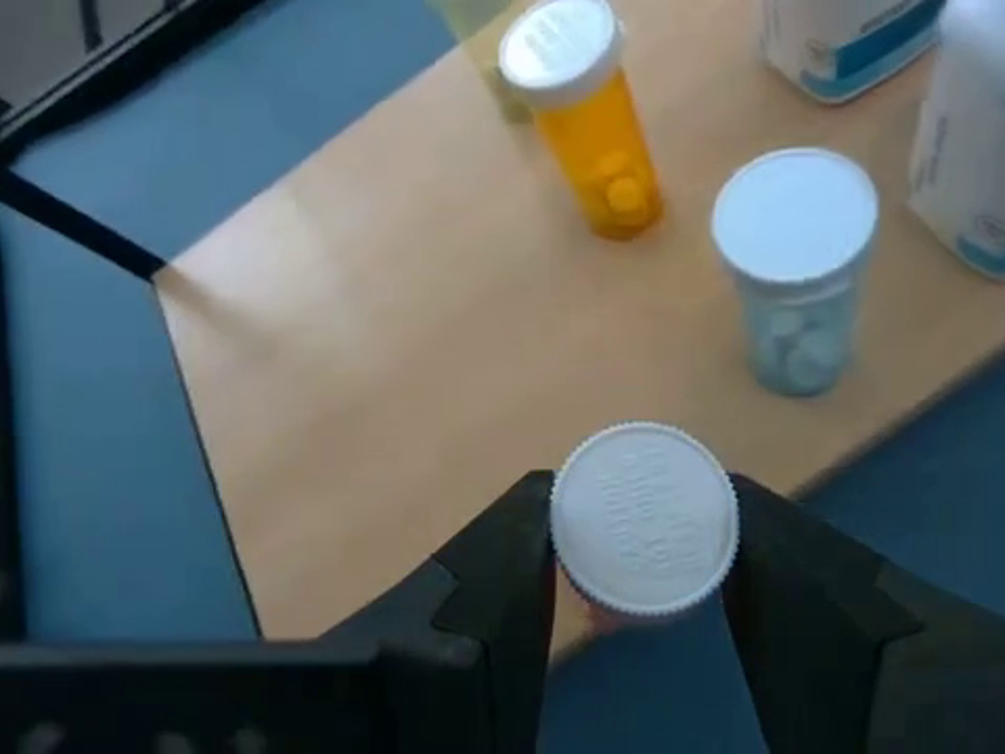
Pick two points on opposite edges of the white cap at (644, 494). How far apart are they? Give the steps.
Physical span ~ 2.6 cm
Opposite edges: (644, 424), (644, 616)
Span in the image = 616 - 424 = 192 px
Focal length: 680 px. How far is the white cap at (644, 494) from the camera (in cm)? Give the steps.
Distance = focal length * physical span / span in the image = 680 * 2.6 / 192 = 9.2 cm
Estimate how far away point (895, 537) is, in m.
0.187
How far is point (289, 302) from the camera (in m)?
0.225
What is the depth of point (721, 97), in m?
0.201
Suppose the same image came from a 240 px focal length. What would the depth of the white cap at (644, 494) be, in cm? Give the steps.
Distance = focal length * physical span / span in the image = 240 * 2.6 / 192 = 3.2 cm
